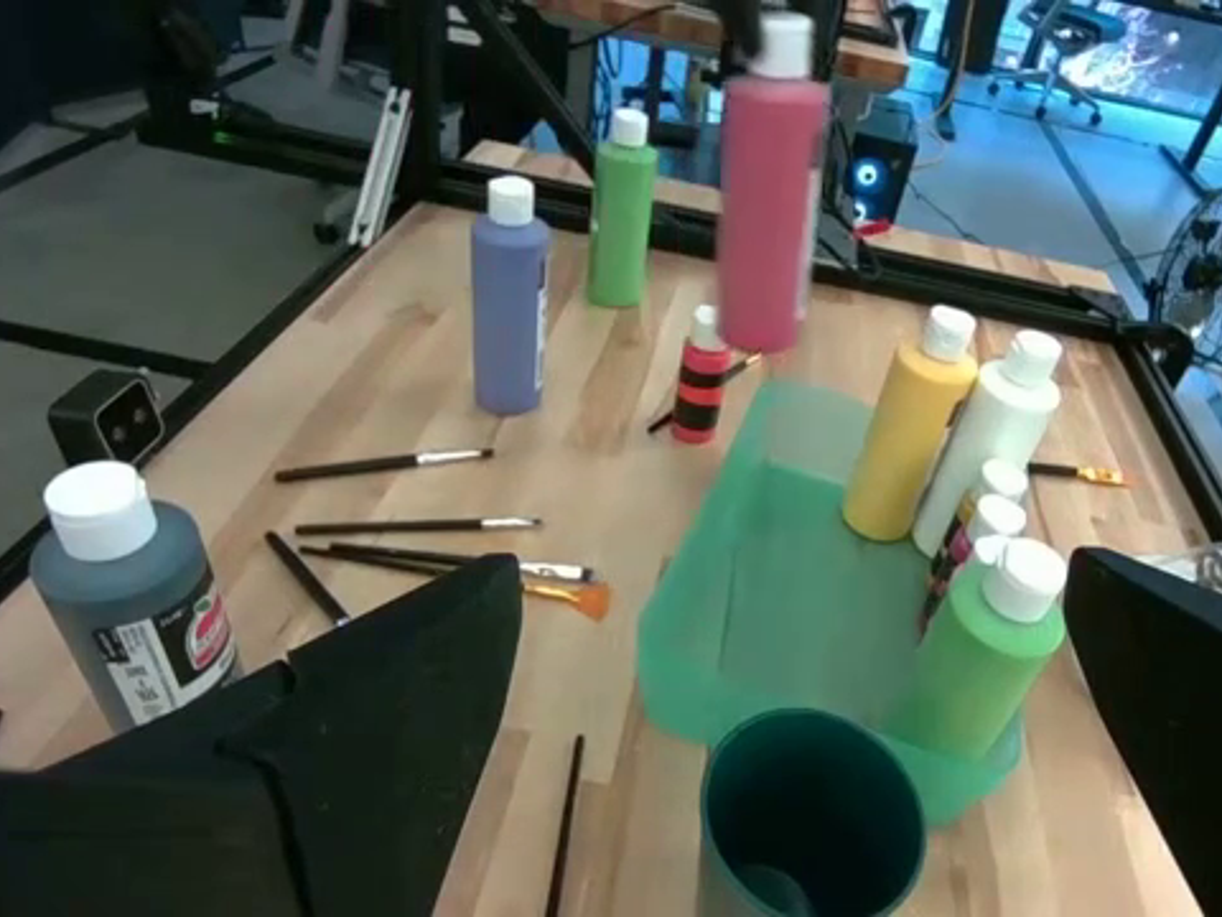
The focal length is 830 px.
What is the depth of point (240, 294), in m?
2.154
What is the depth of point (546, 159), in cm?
95.0
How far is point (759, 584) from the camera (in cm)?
51.3
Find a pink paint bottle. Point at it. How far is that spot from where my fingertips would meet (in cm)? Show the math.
Where the fingertips would meet: at (817, 591), depth ≈ 10.9 cm
Pink paint bottle: at (767, 189), depth ≈ 39.5 cm
Ahead = object depth - fingertip depth = 39.5 - 10.9 = 28.6 cm
Right of the fingertips ≈ 0.4 cm
Down from the fingertips ≈ -14.3 cm
Straight-line distance = sqrt(ahead^2 + right^2 + down^2) = sqrt(28.6^2 + 0.4^2 + (-14.3)^2) = 32.0 cm
